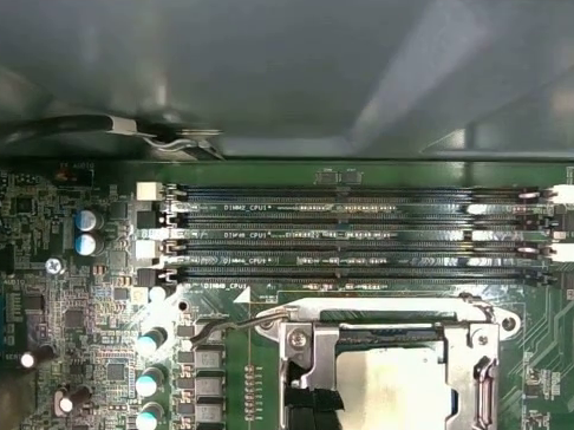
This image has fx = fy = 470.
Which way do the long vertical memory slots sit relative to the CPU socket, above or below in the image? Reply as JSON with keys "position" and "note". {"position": "above", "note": "the memory slots run horizontally, not vertically"}
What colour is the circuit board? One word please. Green
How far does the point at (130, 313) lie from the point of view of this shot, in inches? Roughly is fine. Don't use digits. Seven inches
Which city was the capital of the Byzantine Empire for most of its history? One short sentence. Constantinople was its capital for most of its history.
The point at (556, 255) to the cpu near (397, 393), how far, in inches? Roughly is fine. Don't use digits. Three inches
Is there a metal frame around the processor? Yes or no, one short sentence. Yes, a metal frame surrounds the processor.
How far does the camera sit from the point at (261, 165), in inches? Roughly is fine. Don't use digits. Seven inches
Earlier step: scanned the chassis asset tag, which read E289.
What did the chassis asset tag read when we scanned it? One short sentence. The chassis asset tag read E289.
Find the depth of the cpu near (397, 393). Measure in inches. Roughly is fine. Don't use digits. Seven inches
